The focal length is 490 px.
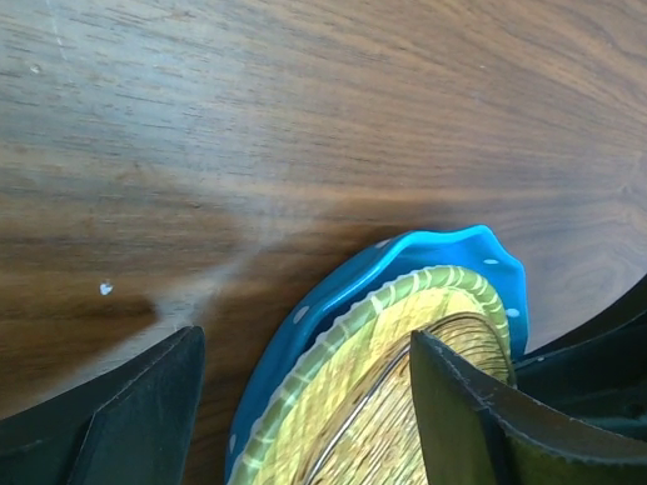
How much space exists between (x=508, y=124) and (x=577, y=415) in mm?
149

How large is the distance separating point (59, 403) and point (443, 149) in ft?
0.611

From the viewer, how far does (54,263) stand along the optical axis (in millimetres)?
133

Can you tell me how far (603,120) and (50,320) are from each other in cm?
34.1

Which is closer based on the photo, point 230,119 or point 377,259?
point 230,119

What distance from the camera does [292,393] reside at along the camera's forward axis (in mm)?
154

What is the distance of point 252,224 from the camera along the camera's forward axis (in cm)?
17.0

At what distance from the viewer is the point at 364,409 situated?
0.591 feet

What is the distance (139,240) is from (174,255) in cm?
1.2

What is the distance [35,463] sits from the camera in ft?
0.205

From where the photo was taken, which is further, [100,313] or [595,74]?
[595,74]

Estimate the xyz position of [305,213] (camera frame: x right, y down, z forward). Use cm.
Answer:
(-0.6, -1.1, 18.4)

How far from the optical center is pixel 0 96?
117mm

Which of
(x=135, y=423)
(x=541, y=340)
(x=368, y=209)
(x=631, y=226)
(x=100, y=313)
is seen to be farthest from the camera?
(x=631, y=226)

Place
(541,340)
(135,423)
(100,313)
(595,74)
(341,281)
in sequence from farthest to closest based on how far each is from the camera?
(541,340), (595,74), (341,281), (100,313), (135,423)

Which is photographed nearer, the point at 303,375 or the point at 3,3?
the point at 3,3

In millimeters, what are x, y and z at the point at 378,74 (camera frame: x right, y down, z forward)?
(21, -64, 189)

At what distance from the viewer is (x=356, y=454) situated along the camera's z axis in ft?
0.599

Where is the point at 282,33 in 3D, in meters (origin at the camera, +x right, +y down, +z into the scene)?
(-0.013, -0.067, 0.159)

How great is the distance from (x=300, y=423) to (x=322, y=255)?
0.066 meters

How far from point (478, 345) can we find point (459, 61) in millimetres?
131

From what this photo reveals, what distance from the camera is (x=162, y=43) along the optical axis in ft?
0.448

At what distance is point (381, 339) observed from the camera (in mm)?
177
